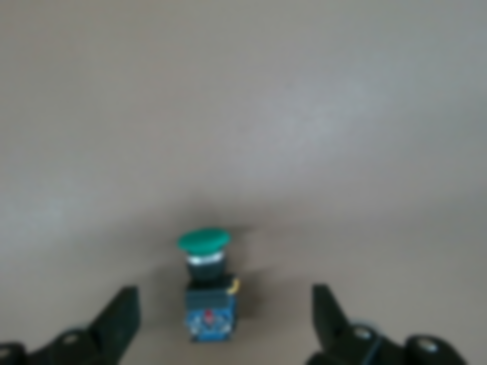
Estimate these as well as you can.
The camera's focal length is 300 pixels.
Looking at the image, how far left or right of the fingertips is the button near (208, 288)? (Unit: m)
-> 0.016 m left.
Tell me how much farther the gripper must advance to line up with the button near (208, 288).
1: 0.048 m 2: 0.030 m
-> 1: 0.048 m
